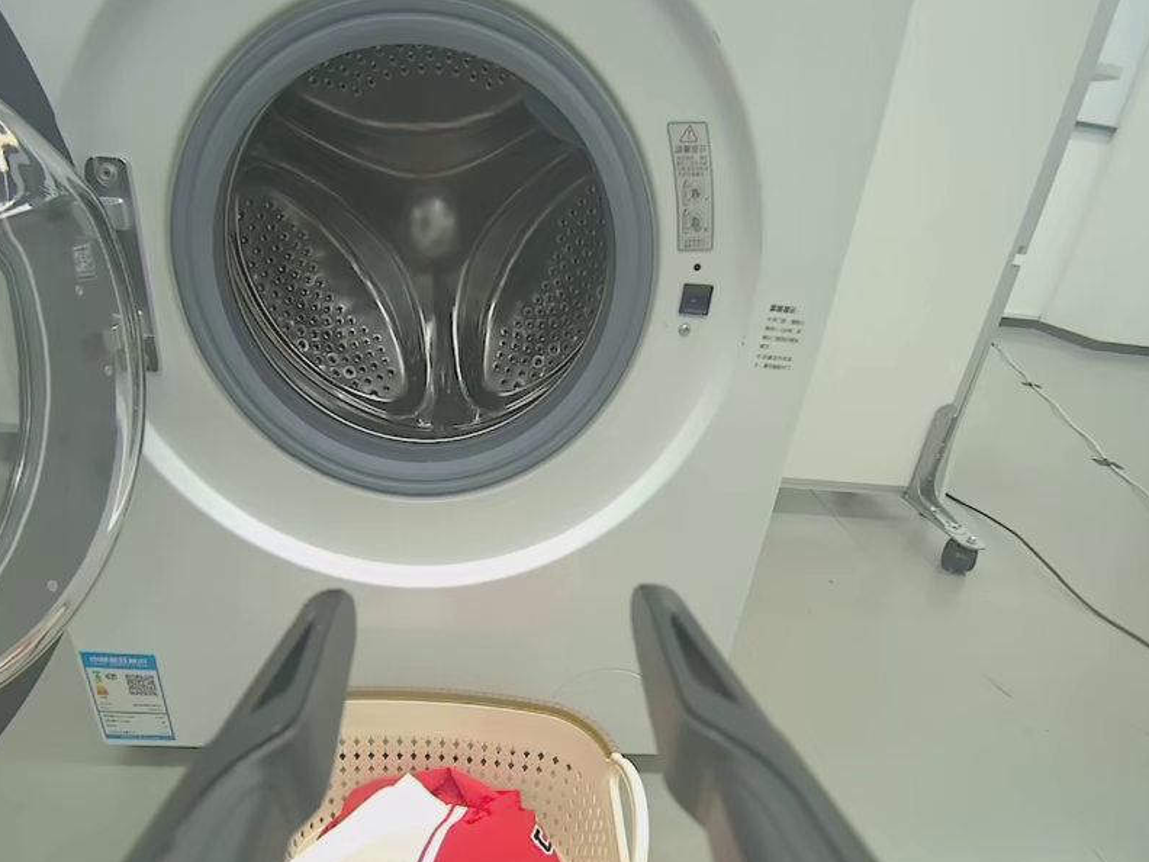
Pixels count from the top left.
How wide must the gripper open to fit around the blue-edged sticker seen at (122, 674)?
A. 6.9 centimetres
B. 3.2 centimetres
A
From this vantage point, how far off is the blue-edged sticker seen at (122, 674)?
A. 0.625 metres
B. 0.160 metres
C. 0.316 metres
A
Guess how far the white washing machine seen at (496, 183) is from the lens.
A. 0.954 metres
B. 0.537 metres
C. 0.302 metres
B
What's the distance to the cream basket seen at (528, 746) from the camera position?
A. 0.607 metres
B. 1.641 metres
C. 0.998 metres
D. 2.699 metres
A
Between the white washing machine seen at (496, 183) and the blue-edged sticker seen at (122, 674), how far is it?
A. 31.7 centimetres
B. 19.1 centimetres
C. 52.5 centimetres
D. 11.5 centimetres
C
